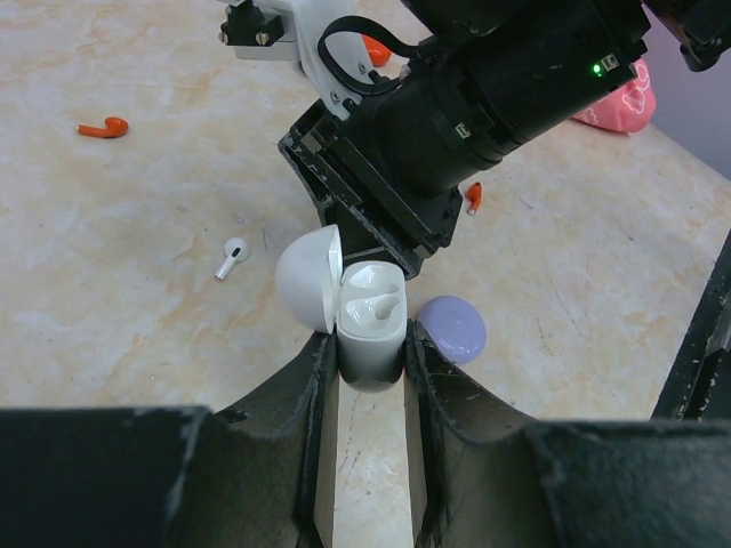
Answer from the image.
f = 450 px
Query: For this image, is the spot at pixel (693, 171) less than 55 inches away from the camera? Answer yes or no.
Result: yes
Query: Tell me how far it is between the spot at pixel (363, 250) and the spot at pixel (643, 265).
Result: As the crow flies, the spot at pixel (363, 250) to the spot at pixel (643, 265) is 12.7 inches.
Query: Depth estimate for the spot at pixel (500, 263), please.
Result: The spot at pixel (500, 263) lies at roughly 14.8 inches from the camera.
Query: How far is the spot at pixel (693, 171) located from the spot at pixel (500, 263)?
Result: The Euclidean distance from the spot at pixel (693, 171) to the spot at pixel (500, 263) measures 16.1 inches.
Query: What is the true 3D distance from the spot at pixel (497, 388) to the spot at pixel (322, 208)?
Result: As the crow flies, the spot at pixel (497, 388) to the spot at pixel (322, 208) is 6.8 inches.
Query: How far into the scene is the spot at pixel (24, 360), counting from the camera?
Result: The spot at pixel (24, 360) appears at a camera distance of 9.0 inches.
